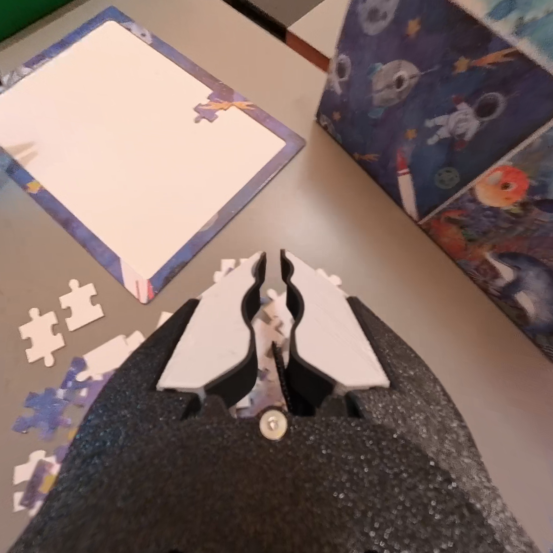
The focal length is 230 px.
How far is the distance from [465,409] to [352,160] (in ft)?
0.759

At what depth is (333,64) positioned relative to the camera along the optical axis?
0.193 metres

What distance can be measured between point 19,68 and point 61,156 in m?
0.134

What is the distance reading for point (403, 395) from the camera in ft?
0.200

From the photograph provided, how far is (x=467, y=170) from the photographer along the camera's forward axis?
0.160 meters

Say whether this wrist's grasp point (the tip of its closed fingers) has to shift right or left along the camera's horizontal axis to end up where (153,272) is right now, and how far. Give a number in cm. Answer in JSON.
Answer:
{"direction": "left", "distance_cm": 10.5}

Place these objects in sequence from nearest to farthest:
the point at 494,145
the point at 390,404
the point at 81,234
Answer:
the point at 390,404 → the point at 494,145 → the point at 81,234

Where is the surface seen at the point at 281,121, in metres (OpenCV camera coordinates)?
(0.006, -0.161, 0.240)

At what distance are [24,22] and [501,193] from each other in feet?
1.676

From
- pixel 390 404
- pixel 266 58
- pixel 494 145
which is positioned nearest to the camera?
pixel 390 404

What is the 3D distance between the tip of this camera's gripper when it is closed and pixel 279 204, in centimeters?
8.4

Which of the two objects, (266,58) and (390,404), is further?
(266,58)

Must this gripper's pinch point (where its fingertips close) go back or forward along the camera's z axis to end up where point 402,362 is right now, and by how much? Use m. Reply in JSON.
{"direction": "back", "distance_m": 0.083}

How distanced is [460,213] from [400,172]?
0.190 feet

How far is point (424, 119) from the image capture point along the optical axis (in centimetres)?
16.4

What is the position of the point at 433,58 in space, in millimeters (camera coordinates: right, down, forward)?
(97, -134, 143)

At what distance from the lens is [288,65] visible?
25.8 centimetres

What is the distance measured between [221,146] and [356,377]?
0.798 ft

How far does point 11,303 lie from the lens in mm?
193

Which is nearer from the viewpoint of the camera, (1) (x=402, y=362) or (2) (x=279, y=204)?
(1) (x=402, y=362)

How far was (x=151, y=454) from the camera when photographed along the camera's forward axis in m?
0.047

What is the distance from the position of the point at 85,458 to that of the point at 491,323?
0.259 meters

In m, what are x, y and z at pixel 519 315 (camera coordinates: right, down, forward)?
(0.192, 0.031, 0.183)

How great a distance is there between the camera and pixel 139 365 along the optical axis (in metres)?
0.069

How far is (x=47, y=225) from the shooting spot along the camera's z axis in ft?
0.693

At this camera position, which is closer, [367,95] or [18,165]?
[367,95]

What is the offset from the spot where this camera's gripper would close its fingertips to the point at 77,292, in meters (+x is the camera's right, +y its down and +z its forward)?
(-0.166, 0.029, 0.043)
